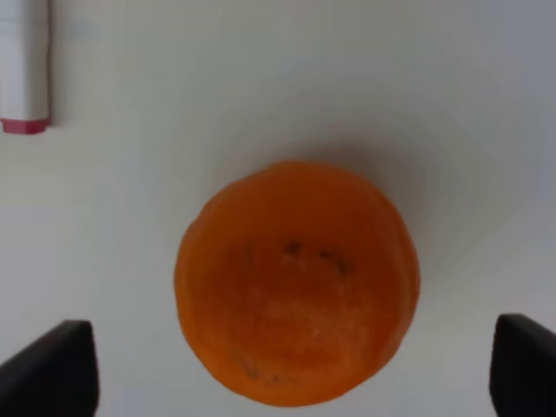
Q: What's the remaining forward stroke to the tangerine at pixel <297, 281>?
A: Around 1.1 inches to go.
